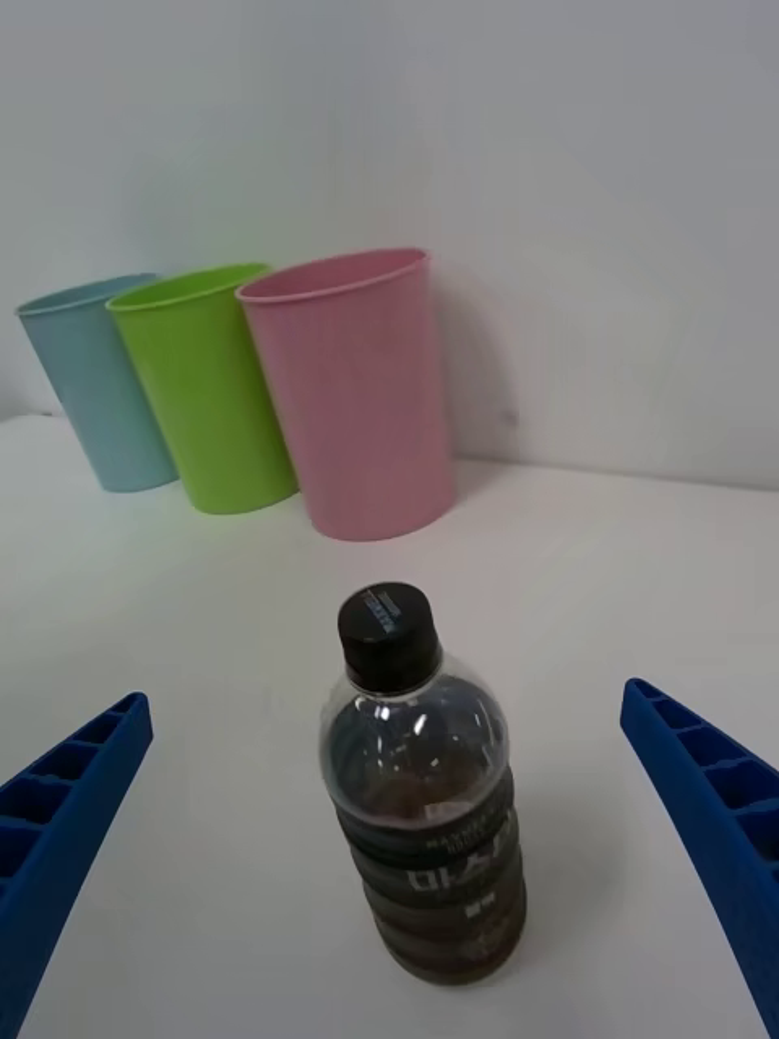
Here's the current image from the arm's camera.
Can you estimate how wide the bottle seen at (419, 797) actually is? 6.4 cm
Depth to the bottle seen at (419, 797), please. 20.5 cm
